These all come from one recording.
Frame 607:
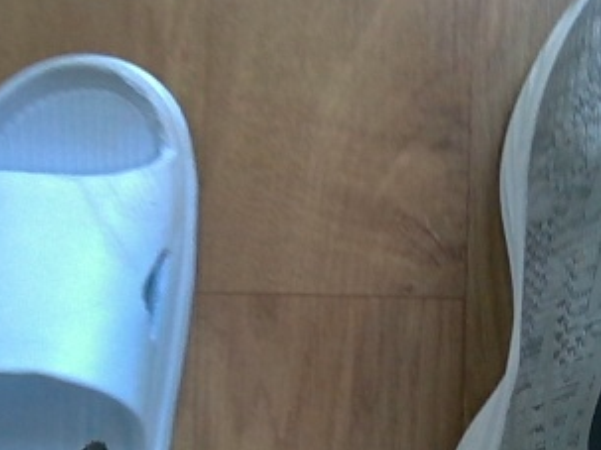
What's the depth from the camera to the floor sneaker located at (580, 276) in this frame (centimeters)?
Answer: 23.5
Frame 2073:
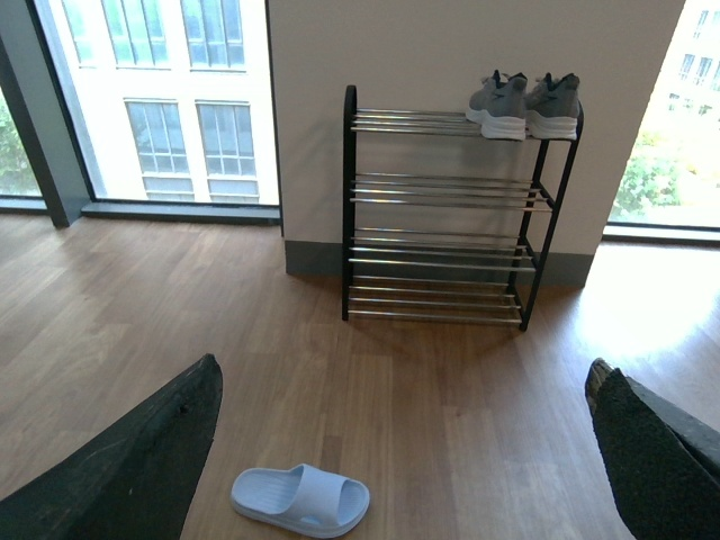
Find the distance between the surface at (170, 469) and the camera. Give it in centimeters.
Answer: 7.9
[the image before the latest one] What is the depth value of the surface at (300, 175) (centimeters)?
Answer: 32.6
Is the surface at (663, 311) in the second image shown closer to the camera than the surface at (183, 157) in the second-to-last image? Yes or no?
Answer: no
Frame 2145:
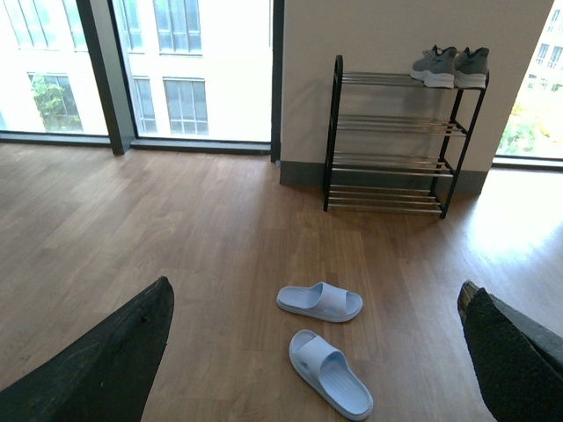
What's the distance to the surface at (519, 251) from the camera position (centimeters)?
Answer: 104.2
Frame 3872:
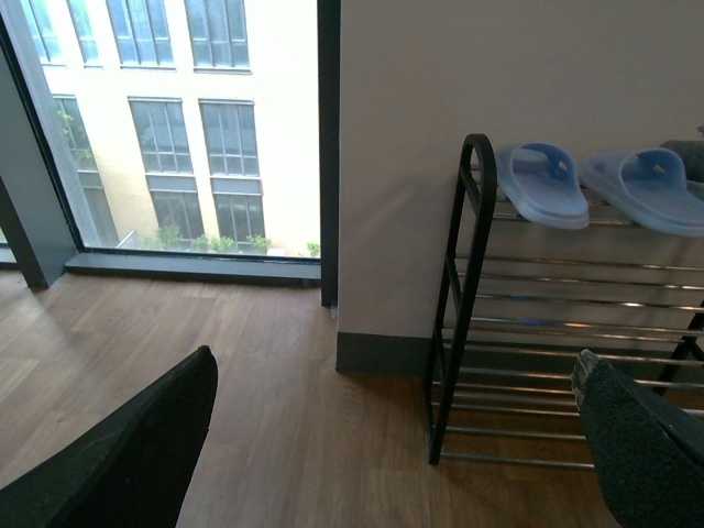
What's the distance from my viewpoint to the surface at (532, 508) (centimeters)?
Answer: 68.4
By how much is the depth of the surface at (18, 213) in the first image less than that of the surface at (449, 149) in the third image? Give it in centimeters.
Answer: 101.6
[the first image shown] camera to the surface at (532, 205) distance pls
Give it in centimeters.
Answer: 27.9
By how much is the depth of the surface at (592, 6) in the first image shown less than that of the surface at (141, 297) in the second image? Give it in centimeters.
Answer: 92.4
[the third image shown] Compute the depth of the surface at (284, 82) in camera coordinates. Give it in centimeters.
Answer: 119.5
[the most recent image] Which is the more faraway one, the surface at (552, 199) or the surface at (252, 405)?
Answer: surface at (252, 405)
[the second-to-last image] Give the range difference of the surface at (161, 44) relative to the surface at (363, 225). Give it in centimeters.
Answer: 51.5
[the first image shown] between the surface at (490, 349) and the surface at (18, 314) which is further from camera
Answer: surface at (490, 349)
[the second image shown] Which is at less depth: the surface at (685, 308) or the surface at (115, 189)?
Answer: surface at (685, 308)
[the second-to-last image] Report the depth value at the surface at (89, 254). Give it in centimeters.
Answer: 101.4
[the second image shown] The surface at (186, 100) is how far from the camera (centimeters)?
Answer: 168.8
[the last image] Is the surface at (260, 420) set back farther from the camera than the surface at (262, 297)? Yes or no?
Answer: no
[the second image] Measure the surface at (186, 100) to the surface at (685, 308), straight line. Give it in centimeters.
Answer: 175.9
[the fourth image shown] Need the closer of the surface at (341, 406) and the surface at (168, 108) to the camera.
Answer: surface at (341, 406)
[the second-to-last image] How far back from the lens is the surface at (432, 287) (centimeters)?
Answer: 91.0
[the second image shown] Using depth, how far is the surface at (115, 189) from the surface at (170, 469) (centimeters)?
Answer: 204.2
